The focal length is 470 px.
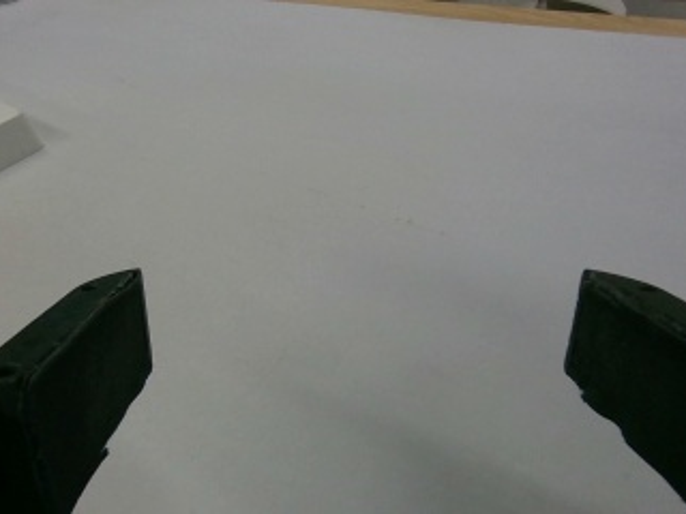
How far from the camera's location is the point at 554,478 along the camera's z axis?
0.427 ft

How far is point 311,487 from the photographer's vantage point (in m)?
0.131

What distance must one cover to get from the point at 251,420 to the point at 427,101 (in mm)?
211

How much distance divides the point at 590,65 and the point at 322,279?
23.7 centimetres

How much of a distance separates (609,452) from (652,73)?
0.249 meters

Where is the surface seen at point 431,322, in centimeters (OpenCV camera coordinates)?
(3.1, 2.3, 16.8)

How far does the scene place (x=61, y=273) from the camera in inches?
7.65

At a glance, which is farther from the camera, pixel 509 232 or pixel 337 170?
pixel 337 170

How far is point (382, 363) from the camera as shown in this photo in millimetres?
158

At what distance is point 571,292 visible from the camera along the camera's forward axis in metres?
0.174

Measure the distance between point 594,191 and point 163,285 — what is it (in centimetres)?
19.1

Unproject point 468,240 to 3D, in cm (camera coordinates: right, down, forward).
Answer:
(5.1, -0.7, 19.5)

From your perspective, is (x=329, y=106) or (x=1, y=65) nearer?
(x=329, y=106)

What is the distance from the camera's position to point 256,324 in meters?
0.171

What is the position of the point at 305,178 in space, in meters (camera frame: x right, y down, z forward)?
(-0.019, -0.039, 0.232)

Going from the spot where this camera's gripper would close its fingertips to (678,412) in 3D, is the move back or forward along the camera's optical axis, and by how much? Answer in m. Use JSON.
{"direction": "back", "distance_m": 0.040}

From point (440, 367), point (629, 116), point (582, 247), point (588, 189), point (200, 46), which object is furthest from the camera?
point (200, 46)

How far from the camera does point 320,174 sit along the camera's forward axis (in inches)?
9.20

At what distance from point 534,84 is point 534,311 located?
0.175m

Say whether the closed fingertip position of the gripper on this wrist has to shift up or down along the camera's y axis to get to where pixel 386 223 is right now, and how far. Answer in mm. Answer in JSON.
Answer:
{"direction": "up", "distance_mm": 21}

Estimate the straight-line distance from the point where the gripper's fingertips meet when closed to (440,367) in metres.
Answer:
0.060

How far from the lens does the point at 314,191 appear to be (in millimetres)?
224

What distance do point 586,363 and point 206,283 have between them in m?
0.139

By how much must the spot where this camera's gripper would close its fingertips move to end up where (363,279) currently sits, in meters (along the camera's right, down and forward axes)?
(0.006, 0.002, 0.071)

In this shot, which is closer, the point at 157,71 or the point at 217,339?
the point at 217,339

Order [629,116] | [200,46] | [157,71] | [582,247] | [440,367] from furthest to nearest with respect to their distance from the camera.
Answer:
[200,46] > [157,71] > [629,116] > [582,247] > [440,367]

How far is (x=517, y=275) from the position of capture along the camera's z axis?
0.596 ft
